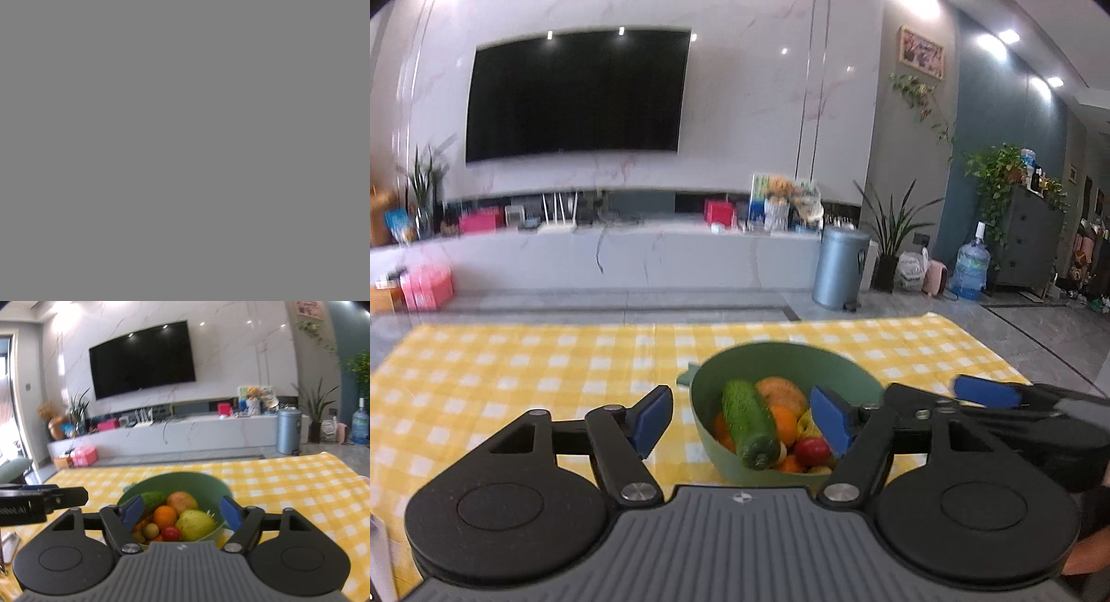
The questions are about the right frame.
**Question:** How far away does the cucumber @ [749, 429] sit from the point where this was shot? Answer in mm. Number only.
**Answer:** 229

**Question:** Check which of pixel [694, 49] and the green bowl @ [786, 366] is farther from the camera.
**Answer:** pixel [694, 49]

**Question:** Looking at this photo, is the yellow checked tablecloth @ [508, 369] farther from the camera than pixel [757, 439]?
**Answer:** Yes

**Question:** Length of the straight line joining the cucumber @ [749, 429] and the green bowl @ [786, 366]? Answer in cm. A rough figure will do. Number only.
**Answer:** 17

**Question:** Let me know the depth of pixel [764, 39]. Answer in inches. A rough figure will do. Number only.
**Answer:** 59

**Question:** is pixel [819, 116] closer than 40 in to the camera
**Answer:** No

